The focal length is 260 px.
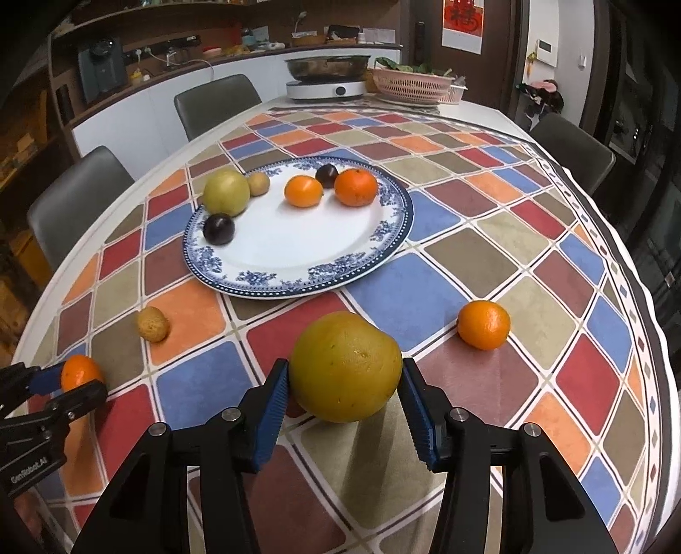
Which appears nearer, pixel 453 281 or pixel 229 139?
pixel 453 281

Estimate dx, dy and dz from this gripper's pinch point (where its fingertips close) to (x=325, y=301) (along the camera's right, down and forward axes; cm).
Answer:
(-1.4, -3.2, 5.0)

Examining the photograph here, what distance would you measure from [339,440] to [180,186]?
391 millimetres

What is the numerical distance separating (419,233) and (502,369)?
13.4 cm

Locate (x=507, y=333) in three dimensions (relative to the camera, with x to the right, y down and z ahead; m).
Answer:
(0.099, 0.024, 0.136)

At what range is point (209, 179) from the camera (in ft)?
0.71

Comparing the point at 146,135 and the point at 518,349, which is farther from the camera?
the point at 146,135

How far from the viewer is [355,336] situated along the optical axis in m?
0.10

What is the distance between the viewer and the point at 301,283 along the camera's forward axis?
0.569 ft

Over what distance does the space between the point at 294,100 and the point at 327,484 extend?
35.12 inches

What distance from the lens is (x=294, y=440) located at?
4.86 inches

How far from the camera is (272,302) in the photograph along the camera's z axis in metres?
0.18

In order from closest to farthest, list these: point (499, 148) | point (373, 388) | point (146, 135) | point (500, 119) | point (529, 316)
point (373, 388)
point (529, 316)
point (499, 148)
point (500, 119)
point (146, 135)

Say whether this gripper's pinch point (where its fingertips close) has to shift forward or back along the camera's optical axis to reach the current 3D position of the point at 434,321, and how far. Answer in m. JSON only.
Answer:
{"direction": "forward", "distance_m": 0.037}

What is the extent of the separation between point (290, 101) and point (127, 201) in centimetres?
59.4

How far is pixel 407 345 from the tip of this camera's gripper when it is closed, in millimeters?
47

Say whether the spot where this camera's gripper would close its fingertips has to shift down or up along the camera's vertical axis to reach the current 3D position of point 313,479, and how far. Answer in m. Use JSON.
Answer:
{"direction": "down", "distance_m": 0.059}

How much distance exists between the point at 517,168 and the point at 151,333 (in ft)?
1.75

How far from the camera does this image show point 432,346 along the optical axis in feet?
0.51

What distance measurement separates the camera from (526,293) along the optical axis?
0.18 meters

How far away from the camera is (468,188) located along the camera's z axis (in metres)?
0.28

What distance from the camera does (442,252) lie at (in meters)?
0.21

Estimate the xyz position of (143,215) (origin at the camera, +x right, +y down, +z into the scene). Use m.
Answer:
(-0.279, -0.108, 0.274)

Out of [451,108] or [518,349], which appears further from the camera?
[451,108]

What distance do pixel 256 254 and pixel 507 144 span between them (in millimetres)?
572

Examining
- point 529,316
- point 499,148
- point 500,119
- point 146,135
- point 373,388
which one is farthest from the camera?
point 146,135

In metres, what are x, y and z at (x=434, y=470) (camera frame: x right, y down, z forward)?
(0.027, 0.053, 0.062)
